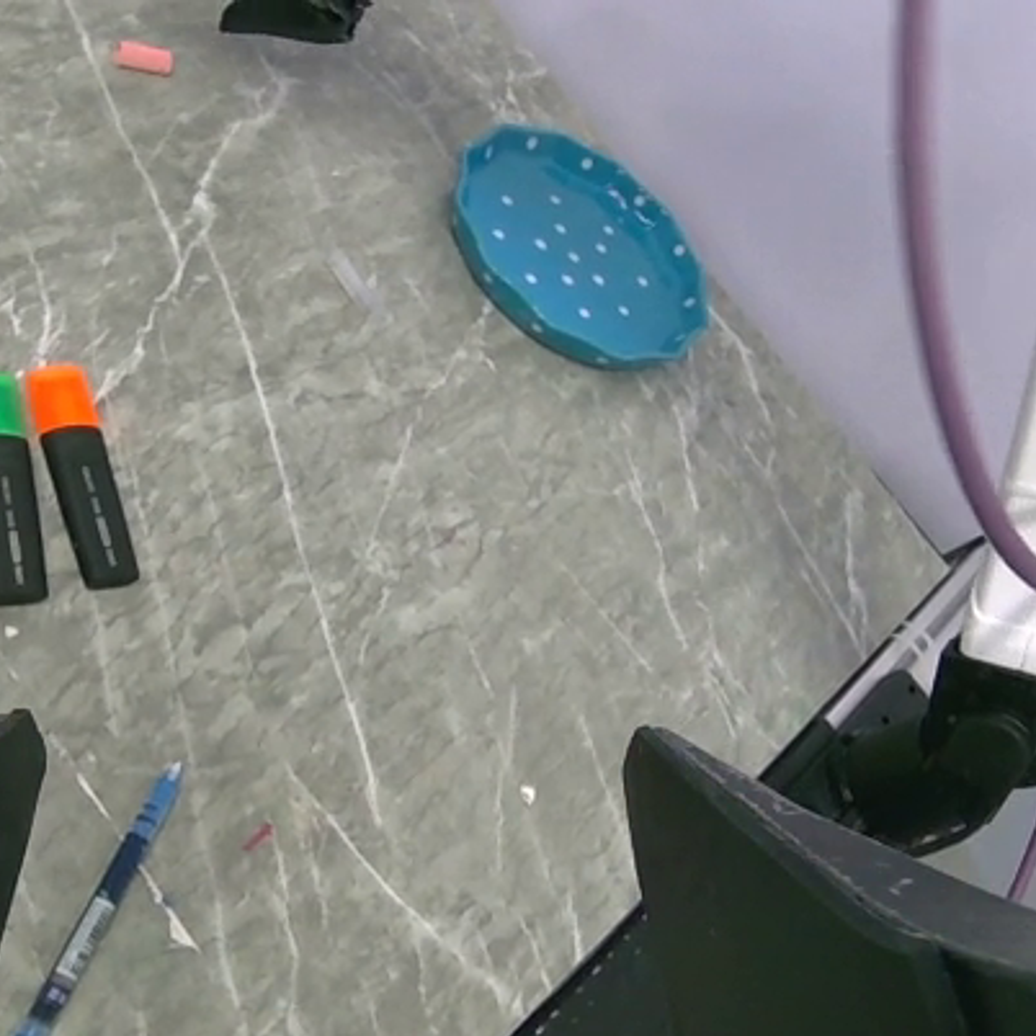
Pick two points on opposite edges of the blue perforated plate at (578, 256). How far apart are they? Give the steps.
Actual size ≈ 19.2 cm
Edge pixels: (465, 149), (682, 352)
Size in the image = √((682 − 465)² + (352 − 149)²) = 297 px
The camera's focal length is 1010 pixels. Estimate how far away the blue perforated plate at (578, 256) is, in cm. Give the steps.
Depth = focal length × actual size / size in the image = 1010 × 19.2 / 297 = 65.3 cm
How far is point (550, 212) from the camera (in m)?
0.677
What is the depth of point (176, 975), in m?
0.379
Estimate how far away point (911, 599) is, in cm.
68.1
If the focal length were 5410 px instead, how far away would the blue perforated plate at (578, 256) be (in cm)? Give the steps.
Depth = focal length × actual size / size in the image = 5410 × 19.2 / 297 = 349.7 cm
